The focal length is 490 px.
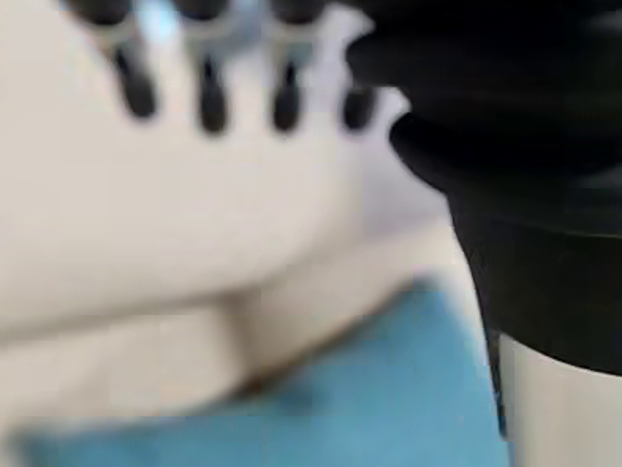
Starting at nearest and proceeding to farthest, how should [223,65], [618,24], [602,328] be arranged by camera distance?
[618,24] < [602,328] < [223,65]

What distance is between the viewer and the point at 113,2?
0.089 meters

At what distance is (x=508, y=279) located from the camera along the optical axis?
9.3 centimetres

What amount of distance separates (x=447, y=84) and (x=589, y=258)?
0.037 m

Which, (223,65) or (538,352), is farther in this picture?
(223,65)

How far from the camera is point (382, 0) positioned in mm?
67

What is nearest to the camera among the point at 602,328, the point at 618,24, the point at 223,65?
the point at 618,24

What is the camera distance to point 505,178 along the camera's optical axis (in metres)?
0.073

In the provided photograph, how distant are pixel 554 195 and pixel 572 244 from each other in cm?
1.6

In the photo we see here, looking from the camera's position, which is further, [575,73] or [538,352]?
[538,352]

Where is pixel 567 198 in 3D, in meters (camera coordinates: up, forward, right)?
(0.005, 0.069, 0.034)

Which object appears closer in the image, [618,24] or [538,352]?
[618,24]

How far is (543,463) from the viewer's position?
11.0 cm

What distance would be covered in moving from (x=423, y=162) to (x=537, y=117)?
0.062ft

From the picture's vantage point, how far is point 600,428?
0.322 ft

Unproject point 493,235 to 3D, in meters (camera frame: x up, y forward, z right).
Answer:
(0.000, 0.090, 0.032)

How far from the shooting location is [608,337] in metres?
0.087

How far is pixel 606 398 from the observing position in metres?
0.094

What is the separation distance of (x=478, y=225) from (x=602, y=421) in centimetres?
4.4

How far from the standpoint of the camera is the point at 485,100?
6.8cm

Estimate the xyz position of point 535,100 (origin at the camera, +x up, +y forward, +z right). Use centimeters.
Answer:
(1.7, 6.3, 2.8)
